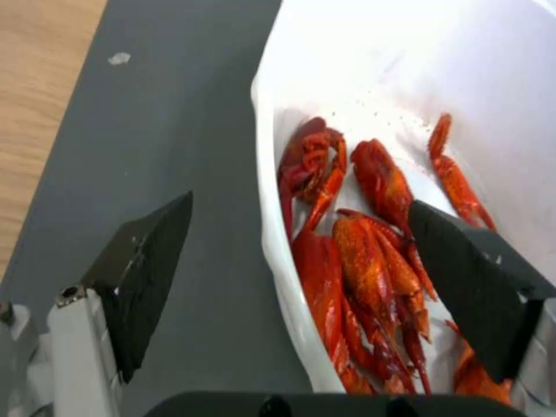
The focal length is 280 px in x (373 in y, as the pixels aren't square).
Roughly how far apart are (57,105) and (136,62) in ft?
0.192

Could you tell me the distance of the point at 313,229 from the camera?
0.170m

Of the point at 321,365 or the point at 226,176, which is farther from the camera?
the point at 226,176

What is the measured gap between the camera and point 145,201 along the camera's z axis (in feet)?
0.608

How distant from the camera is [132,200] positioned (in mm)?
184

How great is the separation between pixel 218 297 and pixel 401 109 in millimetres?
164

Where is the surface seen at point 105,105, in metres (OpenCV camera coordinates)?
(-0.125, -0.056, 0.200)

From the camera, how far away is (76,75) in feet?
0.669

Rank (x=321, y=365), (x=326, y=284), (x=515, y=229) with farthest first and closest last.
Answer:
(x=515, y=229) → (x=326, y=284) → (x=321, y=365)

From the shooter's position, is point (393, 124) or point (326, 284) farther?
point (393, 124)

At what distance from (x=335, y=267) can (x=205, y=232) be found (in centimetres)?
8.9

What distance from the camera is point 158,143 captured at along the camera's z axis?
20.0 cm

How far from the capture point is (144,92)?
0.210 metres

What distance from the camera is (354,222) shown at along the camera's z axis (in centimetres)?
15.9

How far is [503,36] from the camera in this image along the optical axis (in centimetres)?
17.9

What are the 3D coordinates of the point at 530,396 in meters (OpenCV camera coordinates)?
(0.064, 0.036, 0.071)

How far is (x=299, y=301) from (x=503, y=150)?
0.634 feet

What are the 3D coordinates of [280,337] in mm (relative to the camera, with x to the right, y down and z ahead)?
(2, 61, 178)

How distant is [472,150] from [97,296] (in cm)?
23.9

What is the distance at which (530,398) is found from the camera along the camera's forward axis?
0.071 meters

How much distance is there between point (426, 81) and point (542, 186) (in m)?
0.092

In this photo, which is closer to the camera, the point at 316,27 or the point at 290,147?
the point at 316,27

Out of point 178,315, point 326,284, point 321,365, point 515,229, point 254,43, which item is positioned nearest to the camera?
point 321,365
